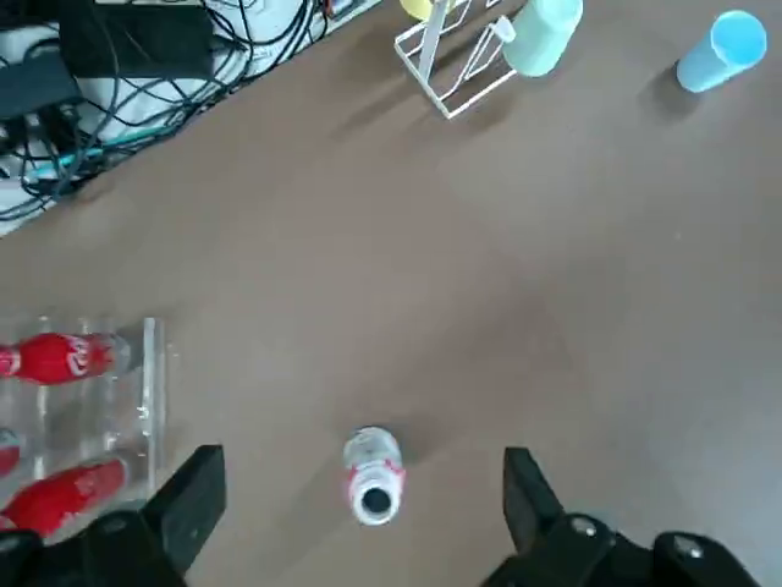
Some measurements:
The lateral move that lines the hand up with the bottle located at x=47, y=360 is 0.316 m to the left.
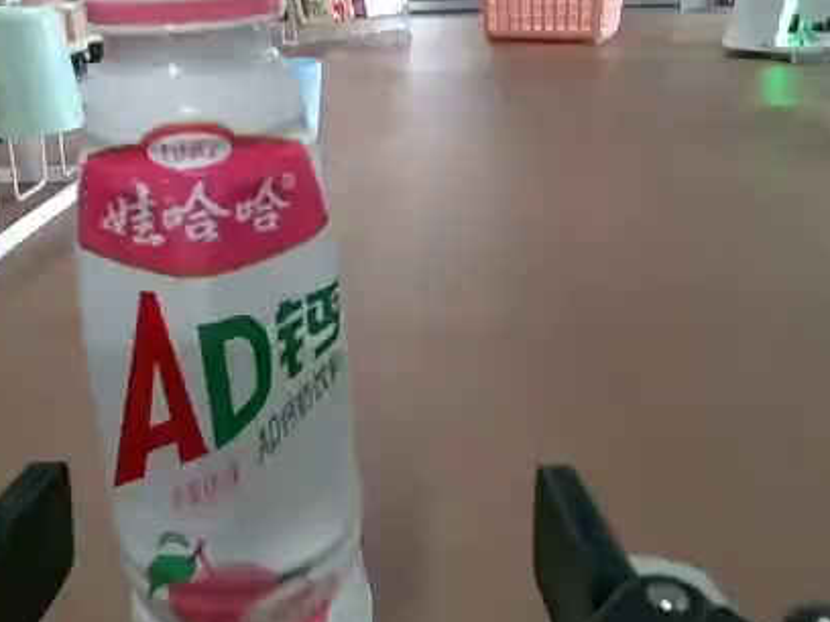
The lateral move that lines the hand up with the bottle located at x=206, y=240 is 0.020 m to the left.
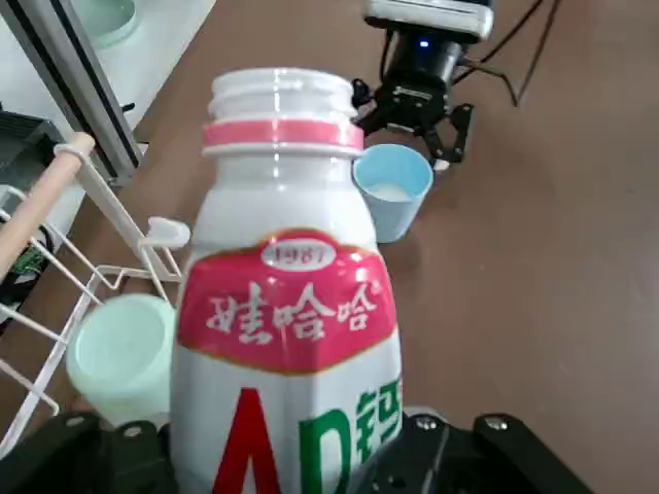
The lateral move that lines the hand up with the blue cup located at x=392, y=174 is 0.069 m to the right.
